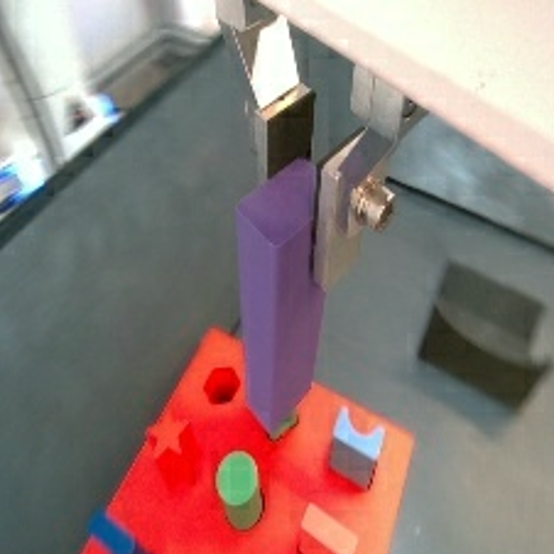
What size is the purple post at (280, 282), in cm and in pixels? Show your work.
True size ≈ 10.8 cm
Edges: (276, 176), (286, 416)
Size in pixels = √((286 - 276)² + (416 - 176)²) = 240 px
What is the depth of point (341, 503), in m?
0.336
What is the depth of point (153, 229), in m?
0.425
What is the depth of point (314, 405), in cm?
38.2
